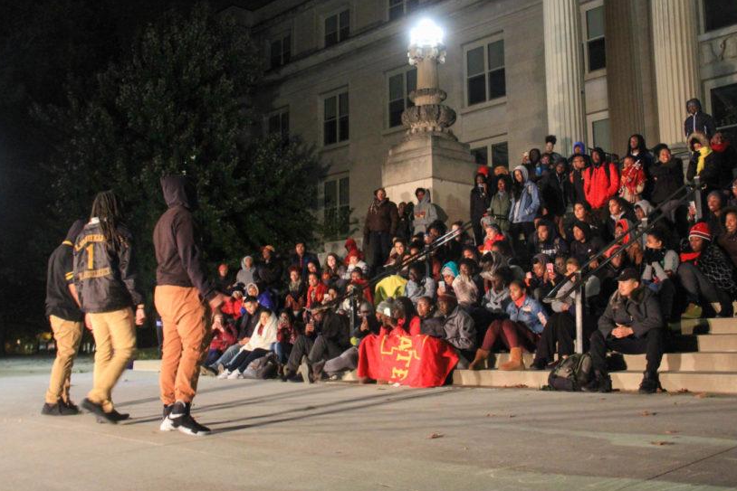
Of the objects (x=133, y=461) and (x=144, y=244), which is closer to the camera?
(x=133, y=461)

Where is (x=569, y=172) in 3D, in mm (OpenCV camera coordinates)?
(3933, -1438, 15274)

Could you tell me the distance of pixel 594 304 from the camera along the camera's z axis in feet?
34.4

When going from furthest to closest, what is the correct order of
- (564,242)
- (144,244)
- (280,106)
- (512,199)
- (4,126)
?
(280,106)
(4,126)
(144,244)
(512,199)
(564,242)

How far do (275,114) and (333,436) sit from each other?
3061 cm

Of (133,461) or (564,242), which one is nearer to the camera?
(133,461)

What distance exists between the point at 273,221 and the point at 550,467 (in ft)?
71.9

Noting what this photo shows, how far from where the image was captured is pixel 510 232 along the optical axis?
48.8ft

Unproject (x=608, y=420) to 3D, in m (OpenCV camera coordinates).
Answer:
(1.95, 1.43, 6.33)

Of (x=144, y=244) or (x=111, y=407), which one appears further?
(x=144, y=244)

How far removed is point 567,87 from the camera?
20.0 m

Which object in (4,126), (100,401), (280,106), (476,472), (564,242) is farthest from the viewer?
(280,106)

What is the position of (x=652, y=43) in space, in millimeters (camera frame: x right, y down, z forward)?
(8285, -5894, 22657)

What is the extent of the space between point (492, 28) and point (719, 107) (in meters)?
8.58

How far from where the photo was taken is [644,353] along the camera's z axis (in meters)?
8.96

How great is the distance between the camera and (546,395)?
848cm

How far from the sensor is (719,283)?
1012cm

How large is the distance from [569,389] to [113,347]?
16.1 feet

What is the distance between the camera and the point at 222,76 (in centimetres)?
2598

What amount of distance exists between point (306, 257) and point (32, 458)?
38.8 ft

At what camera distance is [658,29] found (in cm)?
1892

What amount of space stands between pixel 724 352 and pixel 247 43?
73.5 feet

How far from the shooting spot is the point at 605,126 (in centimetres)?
2415
